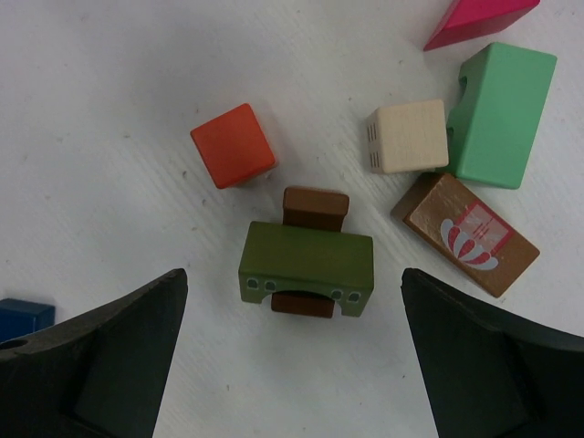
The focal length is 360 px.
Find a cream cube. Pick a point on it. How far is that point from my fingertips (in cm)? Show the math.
Where the fingertips would meet: at (295, 267), depth ≈ 14.9 cm
Cream cube: at (408, 136), depth ≈ 15.4 cm
Forward = object depth − fingertip depth = 15.4 − 14.9 = 0.5 cm
Right of the fingertips ≈ 4.8 cm
Down from the fingertips ≈ -5.6 cm
Straight-line distance = √(forward² + right² + down²) = √(0.5² + 4.8² + (-5.6)²) = 7.4 cm
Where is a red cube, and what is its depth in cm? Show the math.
Pixel: (234, 145)
Edge pixels: (218, 116), (249, 179)
Apparent size = √((249 − 218)² + (179 − 116)²) = 70 px
Actual size ≈ 3.0 cm
Depth = focal length × actual size ÷ apparent size = 360 × 3.0 ÷ 70 = 15.4 cm
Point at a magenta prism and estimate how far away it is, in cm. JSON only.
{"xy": [475, 20], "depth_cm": 14.7}
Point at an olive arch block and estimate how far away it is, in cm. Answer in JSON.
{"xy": [307, 263], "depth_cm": 15.9}
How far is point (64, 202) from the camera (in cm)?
19.1
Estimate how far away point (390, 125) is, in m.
0.153
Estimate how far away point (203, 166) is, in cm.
18.6
